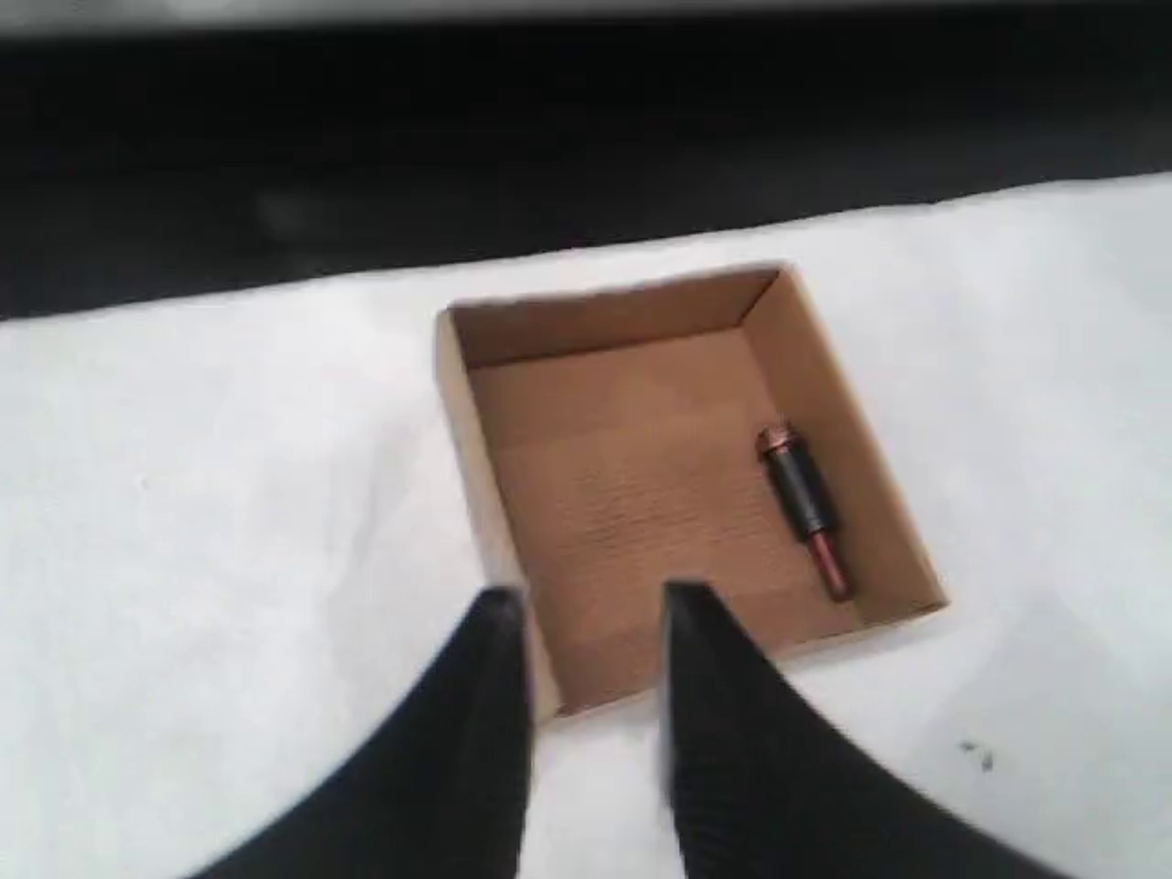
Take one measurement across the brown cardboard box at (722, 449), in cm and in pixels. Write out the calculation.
Actual size ≈ 14.6 cm
Endpoints: (472, 520), (860, 411)
Size in the image = √((860 - 472)² + (520 - 411)²) = 403 px
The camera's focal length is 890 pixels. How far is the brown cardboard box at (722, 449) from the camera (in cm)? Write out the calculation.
Depth = focal length · actual size / size in the image = 890 · 14.6 / 403 = 32.2 cm
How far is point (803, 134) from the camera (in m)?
0.426
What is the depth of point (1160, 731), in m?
0.331
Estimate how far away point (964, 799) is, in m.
0.311
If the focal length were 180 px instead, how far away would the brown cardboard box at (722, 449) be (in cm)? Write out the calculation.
Depth = focal length · actual size / size in the image = 180 · 14.6 / 403 = 6.5 cm
